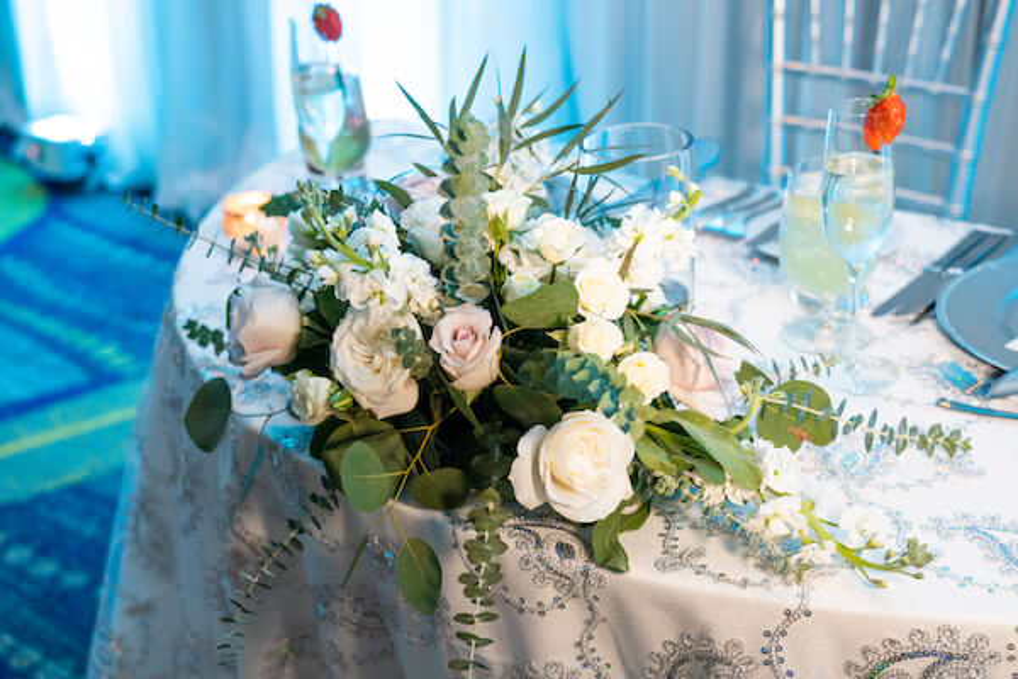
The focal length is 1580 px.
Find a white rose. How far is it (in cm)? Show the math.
Pixel: (574, 467)
Opposite edges: (509, 476), (632, 459)
Span in pixels = √((632 - 509)² + (476 - 459)²) = 124 px
Real span ≈ 7.5 cm
Distance from the camera = focal length × real span / span in pixels = 1580 × 7.5 / 124 = 95.6 cm
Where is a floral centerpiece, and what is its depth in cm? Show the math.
Pixel: (531, 365)
Opposite edges: (246, 263), (925, 555)
Span in pixels = √((925 - 246)² + (555 - 263)²) = 739 px
Real span ≈ 47.4 cm
Distance from the camera = focal length × real span / span in pixels = 1580 × 47.4 / 739 = 101.3 cm
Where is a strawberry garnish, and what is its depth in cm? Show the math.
Pixel: (883, 117)
Opposite edges: (872, 150), (896, 78)
Span in pixels = √((896 - 872)² + (150 - 78)²) = 76 px
Real span ≈ 5.2 cm
Distance from the camera = focal length × real span / span in pixels = 1580 × 5.2 / 76 = 108.1 cm
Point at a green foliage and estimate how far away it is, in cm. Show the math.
Pixel: (481, 574)
Opposite edges: (467, 671), (492, 489)
Span in pixels = √((492 - 467)² + (671 - 489)²) = 184 px
Real span ≈ 11.7 cm
Distance from the camera = focal length × real span / span in pixels = 1580 × 11.7 / 184 = 100.5 cm
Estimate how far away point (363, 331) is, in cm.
100.0
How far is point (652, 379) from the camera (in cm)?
97.6
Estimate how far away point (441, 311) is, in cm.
102.0
